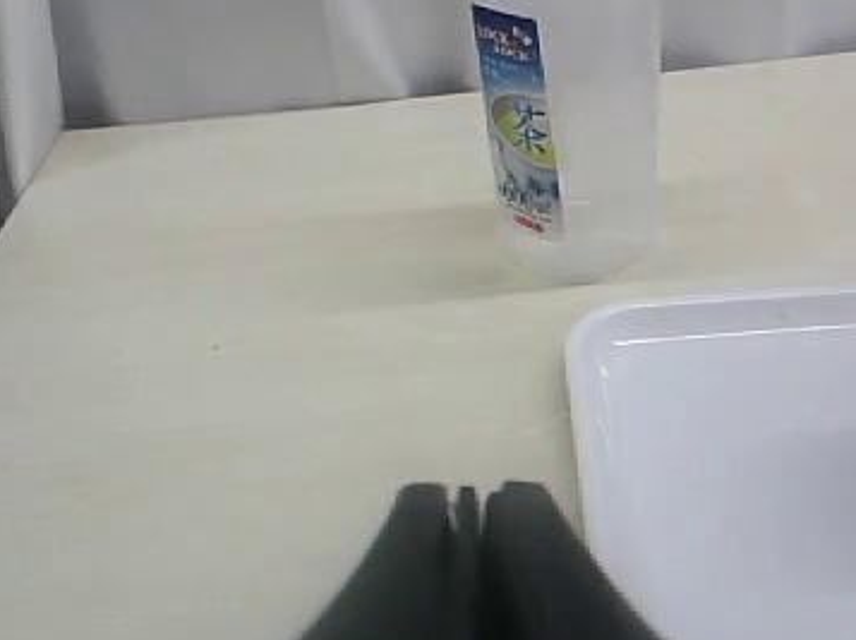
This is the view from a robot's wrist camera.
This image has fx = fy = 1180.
Input: Figure out the length of the label. Reply in plain English.
Output: Measured end to end, the label is approximately 0.094 m.
